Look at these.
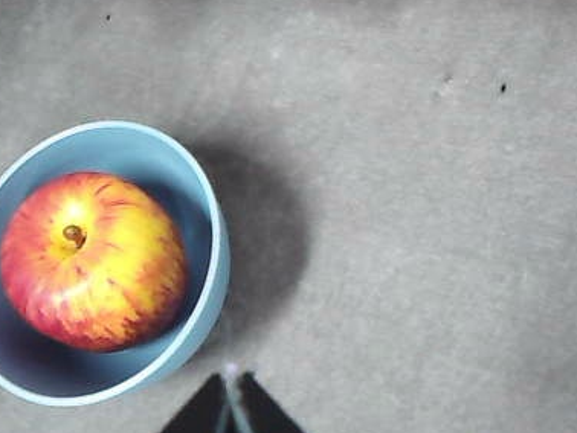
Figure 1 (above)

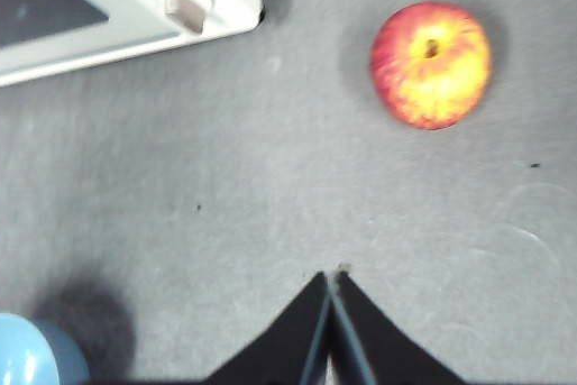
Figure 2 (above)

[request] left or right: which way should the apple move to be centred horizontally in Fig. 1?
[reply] Right
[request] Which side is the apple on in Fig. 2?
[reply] Right
